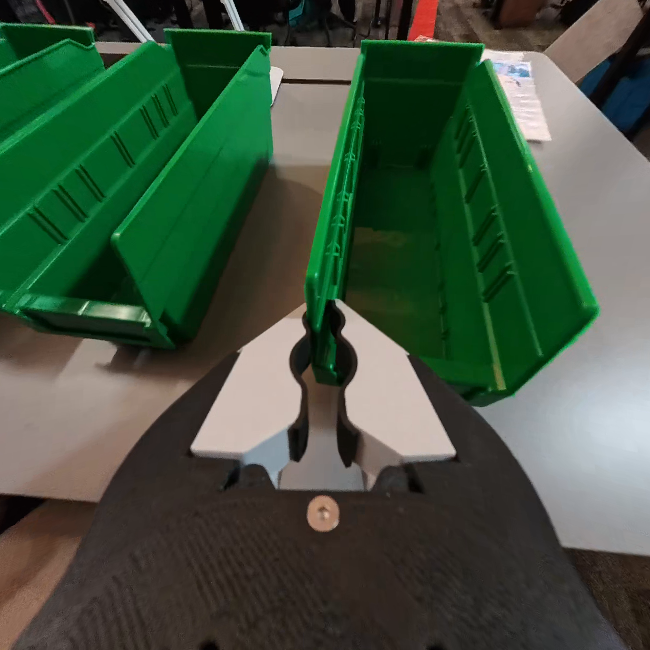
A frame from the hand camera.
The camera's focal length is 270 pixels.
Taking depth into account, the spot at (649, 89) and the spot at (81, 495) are 2919 millimetres apart.
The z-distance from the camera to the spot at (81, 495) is 154 millimetres.
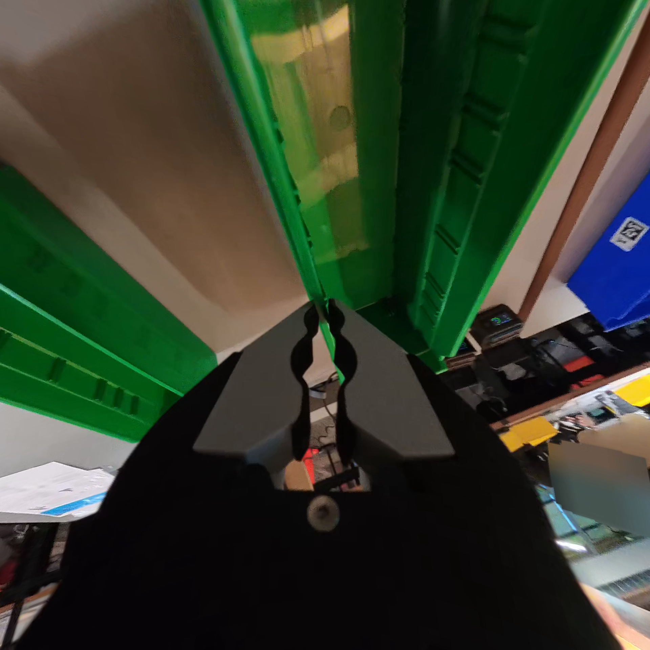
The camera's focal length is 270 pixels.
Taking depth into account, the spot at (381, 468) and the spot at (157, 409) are 379 millimetres apart.
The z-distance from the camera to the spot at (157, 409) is 357 millimetres.
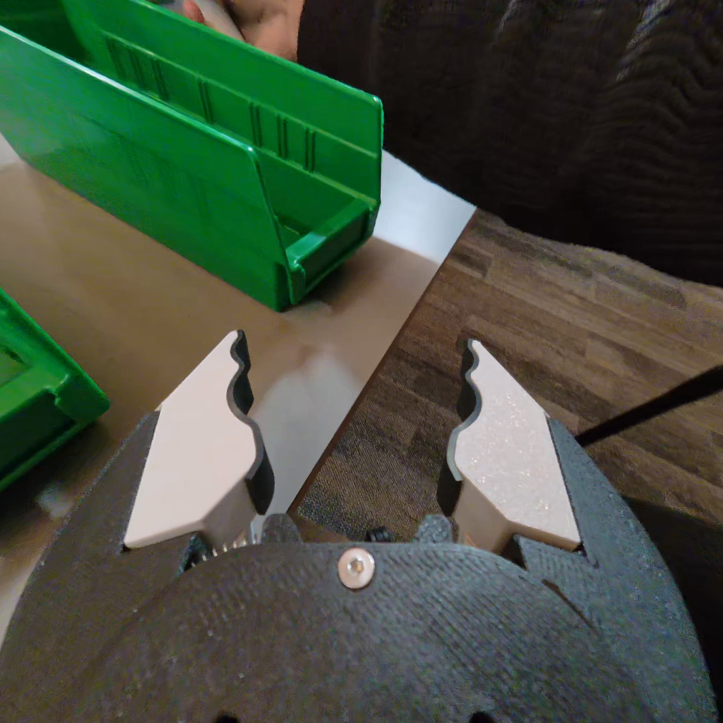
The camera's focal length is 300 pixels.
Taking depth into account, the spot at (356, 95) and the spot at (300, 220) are 92 millimetres apart.
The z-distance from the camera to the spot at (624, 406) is 1159 millimetres.
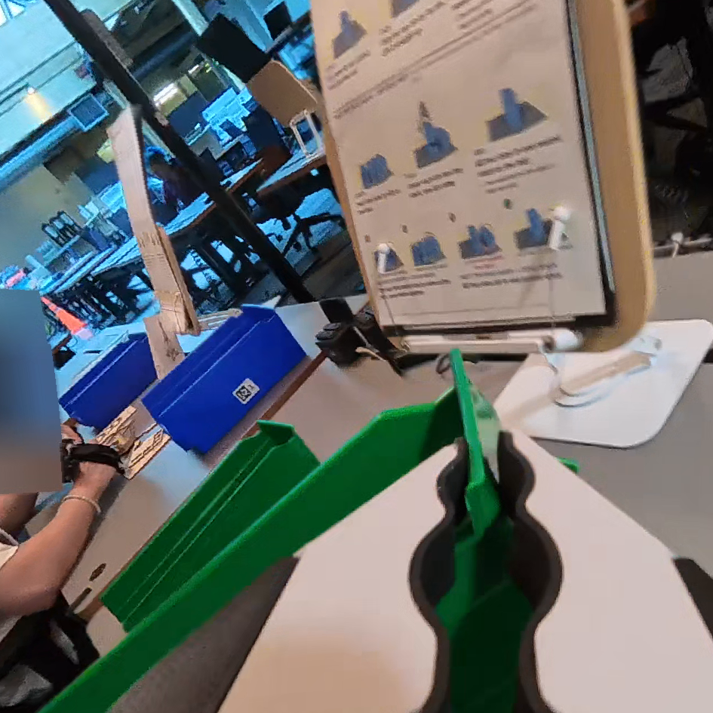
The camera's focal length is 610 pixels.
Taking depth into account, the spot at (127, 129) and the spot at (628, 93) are 1361 millimetres apart.
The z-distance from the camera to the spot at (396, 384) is 906 millimetres.
